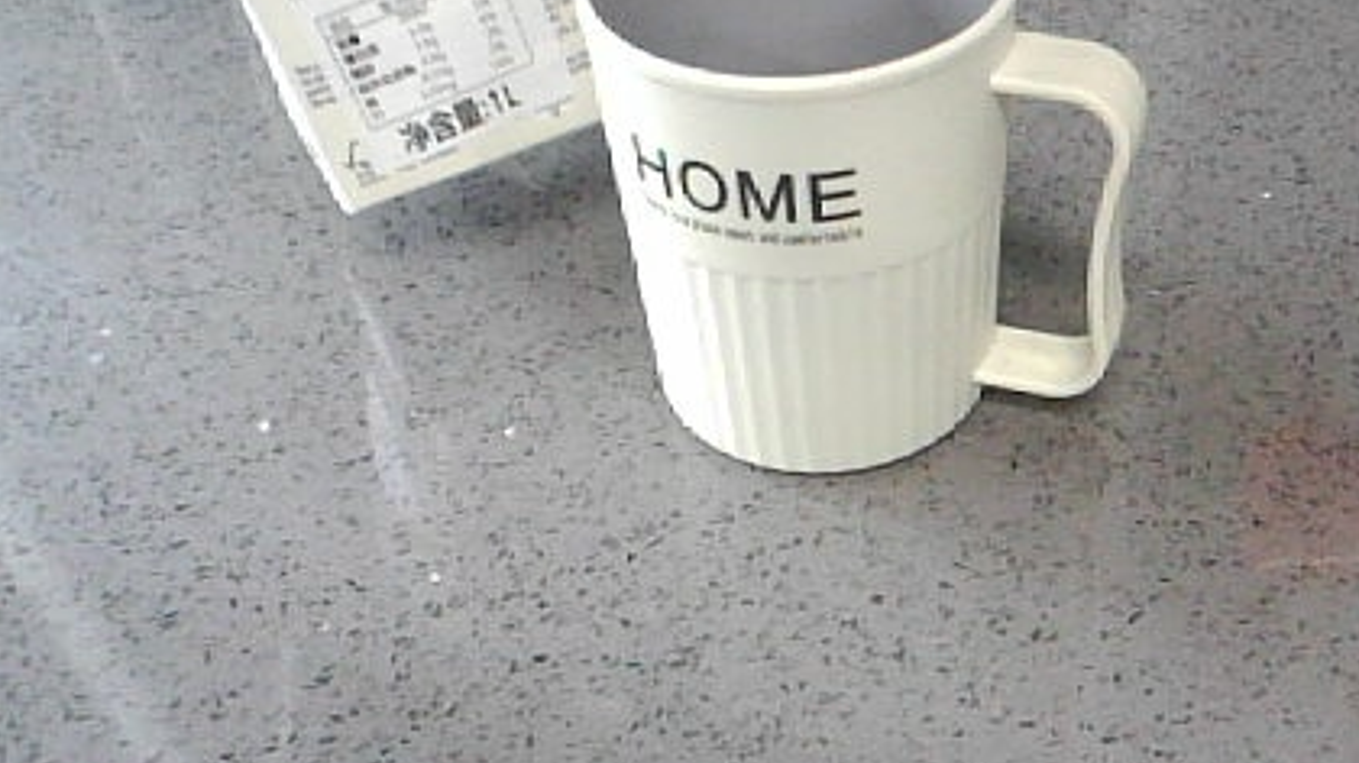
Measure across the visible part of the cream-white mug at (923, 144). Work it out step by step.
Actual size ≈ 10.3 cm
Edges: (621, 211), (1146, 96)
Size in pixels = √((1146 - 621)² + (211 - 96)²) = 537 px
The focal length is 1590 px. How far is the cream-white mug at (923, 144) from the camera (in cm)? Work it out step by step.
Distance = focal length × actual size / size in pixels = 1590 × 10.3 / 537 = 30.5 cm
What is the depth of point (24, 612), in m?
0.325
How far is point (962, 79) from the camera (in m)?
0.286
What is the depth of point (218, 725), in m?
0.305
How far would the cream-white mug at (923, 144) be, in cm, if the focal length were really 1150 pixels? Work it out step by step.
Distance = focal length × actual size / size in pixels = 1150 × 10.3 / 537 = 22.1 cm
